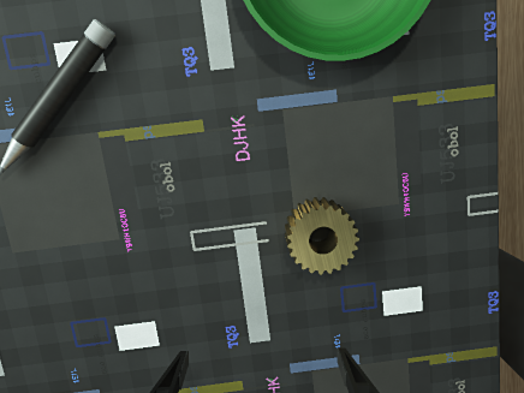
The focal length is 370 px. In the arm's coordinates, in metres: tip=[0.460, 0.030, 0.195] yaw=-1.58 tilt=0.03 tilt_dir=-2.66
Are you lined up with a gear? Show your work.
Gear: pixel (329, 245)
Going straight down, the gripper lands at: (260, 263)
Offset right in the picture ≈ 0.044 m
Offset up in the picture ≈ 0.017 m
Picture right, in the arm's axes = (cos(yaw), sin(yaw)) = (cos(-1.58), sin(-1.58)) = (-0.009, -1.000)
Picture up, in the arm's axes = (-sin(yaw), cos(yaw)) = (1.000, -0.009)
Move = offset right × picture right + offset up × picture up = 0.044 × (-0.009, -1.000) + 0.017 × (1.000, -0.009) = (0.017, -0.044) m
Goal = tip + move = (0.460, 0.030) + (0.017, -0.044) = (0.477, -0.014) m
Distance to move = √(0.017² + (-0.044)²) = 0.047 m
Lined up (within 0.02 m)? 0.047 ≥ 0.02, so no
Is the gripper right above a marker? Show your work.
Marker: pixel (58, 91)
Going straight down, the gripper lands at: (260, 263)
Offset right in the picture ≈ -0.113 m
Offset up in the picture ≈ 0.111 m
Picture right, in the arm's axes = (cos(yaw), sin(yaw)) = (cos(-1.58), sin(-1.58)) = (-0.009, -1.000)
Picture up, in the arm's axes = (-sin(yaw), cos(yaw)) = (1.000, -0.009)
Move = offset right × picture right + offset up × picture up = -0.113 × (-0.009, -1.000) + 0.111 × (1.000, -0.009) = (0.112, 0.112) m
Goal = tip + move = (0.460, 0.030) + (0.112, 0.112) = (0.572, 0.142) m
Distance to move = √(0.112² + 0.112²) = 0.158 m
Lined up (within 0.02 m)? 0.158 ≥ 0.02, so no
